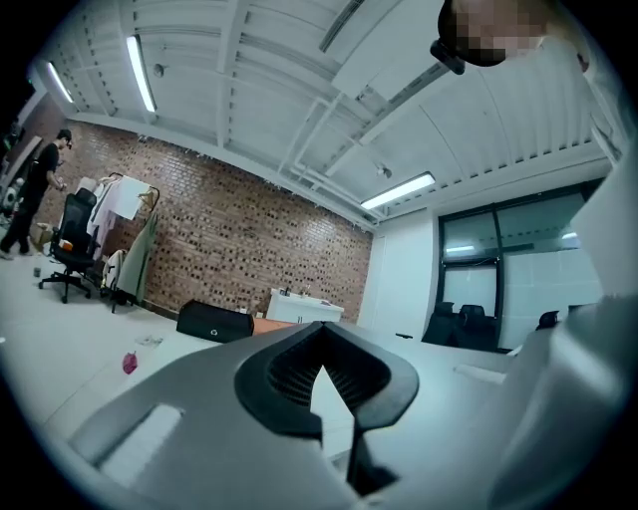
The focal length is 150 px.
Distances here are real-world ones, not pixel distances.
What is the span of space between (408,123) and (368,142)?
1.676 feet

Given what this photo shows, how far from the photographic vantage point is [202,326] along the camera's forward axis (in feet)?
1.147

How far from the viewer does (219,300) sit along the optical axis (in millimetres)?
1736

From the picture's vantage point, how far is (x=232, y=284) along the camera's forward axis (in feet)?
6.053

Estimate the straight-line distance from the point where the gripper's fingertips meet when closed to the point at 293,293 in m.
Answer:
2.255

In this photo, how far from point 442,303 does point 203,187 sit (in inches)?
138.63

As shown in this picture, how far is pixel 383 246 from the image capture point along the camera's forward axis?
2880mm

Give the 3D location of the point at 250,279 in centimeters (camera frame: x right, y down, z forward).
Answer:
(-97.8, 38.8, 196.6)

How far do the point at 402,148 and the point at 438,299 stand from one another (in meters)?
2.181

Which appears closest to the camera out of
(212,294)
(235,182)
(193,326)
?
(193,326)

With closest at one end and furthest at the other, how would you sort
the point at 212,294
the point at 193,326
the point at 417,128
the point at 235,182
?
the point at 193,326, the point at 417,128, the point at 212,294, the point at 235,182

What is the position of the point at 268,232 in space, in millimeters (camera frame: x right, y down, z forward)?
(-775, -284, 2153)

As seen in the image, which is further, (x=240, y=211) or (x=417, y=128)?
(x=240, y=211)

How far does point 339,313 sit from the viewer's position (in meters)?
2.077

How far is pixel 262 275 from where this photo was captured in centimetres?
205.0

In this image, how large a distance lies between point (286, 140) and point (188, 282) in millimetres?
2369

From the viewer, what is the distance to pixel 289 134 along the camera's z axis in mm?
1755

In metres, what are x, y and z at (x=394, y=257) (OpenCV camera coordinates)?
(1.329, 0.106, 2.569)

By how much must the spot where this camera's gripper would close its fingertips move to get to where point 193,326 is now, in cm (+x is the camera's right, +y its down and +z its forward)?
(-38.1, 16.6, 22.7)

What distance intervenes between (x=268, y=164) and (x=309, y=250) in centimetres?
163.2

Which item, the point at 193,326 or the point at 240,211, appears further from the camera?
the point at 240,211

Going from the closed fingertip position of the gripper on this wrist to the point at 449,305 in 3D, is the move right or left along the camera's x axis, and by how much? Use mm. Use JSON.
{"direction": "right", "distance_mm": 1476}

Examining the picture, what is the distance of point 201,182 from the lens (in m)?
1.725

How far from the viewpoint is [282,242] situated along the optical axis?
2.241m

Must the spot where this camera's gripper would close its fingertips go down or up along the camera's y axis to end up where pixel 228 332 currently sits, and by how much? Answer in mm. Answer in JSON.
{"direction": "down", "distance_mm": 192}

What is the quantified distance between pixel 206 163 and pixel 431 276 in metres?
3.717

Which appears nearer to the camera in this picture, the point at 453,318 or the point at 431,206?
the point at 453,318
